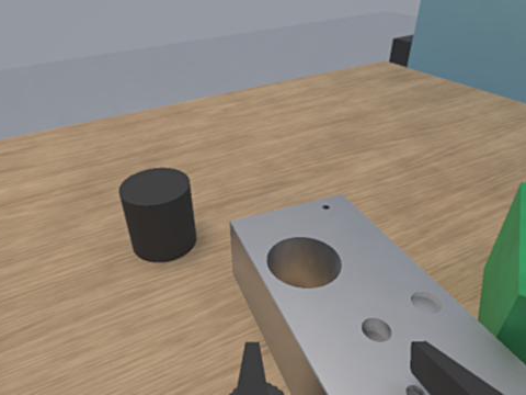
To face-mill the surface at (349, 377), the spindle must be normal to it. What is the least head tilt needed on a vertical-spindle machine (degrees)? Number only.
0
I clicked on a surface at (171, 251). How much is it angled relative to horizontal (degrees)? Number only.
90
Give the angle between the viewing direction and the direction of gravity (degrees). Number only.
56
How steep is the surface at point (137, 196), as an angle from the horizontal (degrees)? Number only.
0
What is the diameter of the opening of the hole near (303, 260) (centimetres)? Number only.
4
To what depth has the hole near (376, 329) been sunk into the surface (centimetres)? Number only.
1
